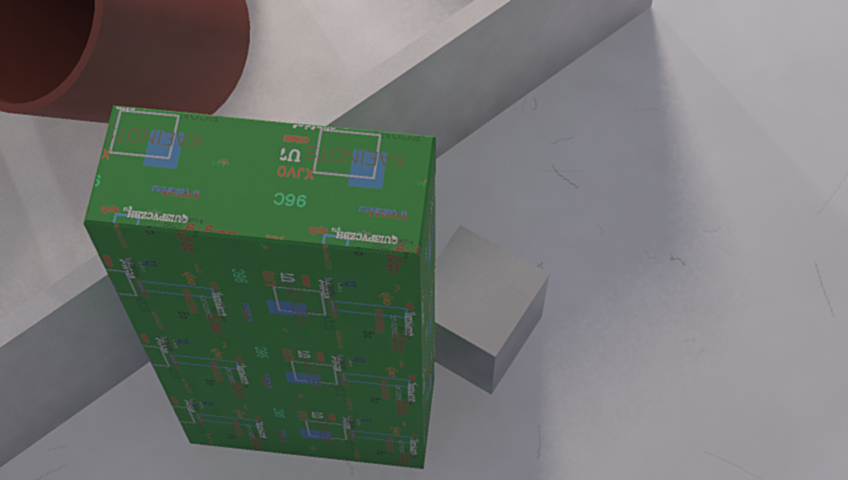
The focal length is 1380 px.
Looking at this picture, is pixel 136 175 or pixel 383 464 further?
pixel 383 464

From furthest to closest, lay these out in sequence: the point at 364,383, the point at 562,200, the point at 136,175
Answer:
the point at 562,200 > the point at 364,383 > the point at 136,175

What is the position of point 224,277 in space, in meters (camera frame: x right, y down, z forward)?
(-0.052, 0.010, 0.363)

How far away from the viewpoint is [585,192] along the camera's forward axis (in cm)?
54.2

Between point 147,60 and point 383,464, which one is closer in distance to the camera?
point 147,60

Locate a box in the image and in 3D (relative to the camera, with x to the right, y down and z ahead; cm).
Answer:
(276,278), at (-3.8, 1.0, 36.0)

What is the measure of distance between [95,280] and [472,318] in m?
0.128

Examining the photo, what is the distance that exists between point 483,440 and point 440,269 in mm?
64

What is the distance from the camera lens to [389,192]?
346 mm

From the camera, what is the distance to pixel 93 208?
0.345 metres

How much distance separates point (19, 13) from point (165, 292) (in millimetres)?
156

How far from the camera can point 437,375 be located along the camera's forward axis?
0.508 meters

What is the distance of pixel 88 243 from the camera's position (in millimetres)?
530

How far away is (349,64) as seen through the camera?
0.566 metres

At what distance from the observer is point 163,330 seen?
15.79 inches

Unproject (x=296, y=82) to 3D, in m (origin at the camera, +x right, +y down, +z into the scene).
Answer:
(-0.052, -0.064, 0.563)

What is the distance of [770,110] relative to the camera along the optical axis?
559 mm

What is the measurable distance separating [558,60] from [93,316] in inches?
8.51
